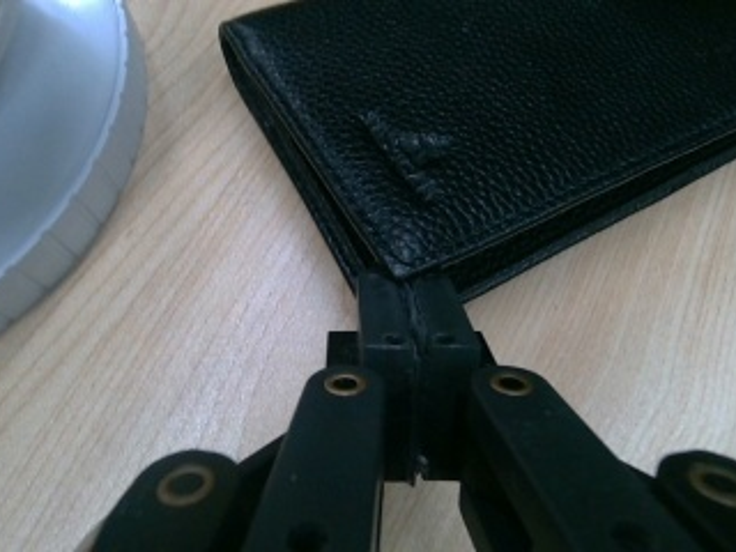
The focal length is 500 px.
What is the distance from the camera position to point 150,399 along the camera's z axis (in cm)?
11.0

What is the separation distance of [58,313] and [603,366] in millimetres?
133

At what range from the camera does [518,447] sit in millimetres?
60

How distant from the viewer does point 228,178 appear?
0.434 ft

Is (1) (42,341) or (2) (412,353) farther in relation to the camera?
(1) (42,341)

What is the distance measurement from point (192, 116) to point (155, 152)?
1.5cm

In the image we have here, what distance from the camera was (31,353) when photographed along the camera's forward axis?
0.362 ft

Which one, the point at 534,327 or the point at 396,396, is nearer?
the point at 396,396

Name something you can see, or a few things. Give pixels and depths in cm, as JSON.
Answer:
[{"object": "wallet", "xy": [550, 113], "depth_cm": 10.4}]

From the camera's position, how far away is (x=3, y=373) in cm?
10.8

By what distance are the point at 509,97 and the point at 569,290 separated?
54 mm

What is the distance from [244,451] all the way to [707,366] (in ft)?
0.38

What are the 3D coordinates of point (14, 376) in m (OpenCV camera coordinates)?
(-0.079, 0.023, 0.108)

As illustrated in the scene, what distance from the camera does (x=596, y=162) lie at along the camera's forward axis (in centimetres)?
9.9

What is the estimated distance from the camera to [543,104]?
0.345 ft

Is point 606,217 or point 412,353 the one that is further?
point 606,217

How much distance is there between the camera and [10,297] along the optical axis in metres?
0.11

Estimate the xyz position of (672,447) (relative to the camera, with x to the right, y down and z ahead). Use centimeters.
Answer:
(7.2, 4.1, 12.1)
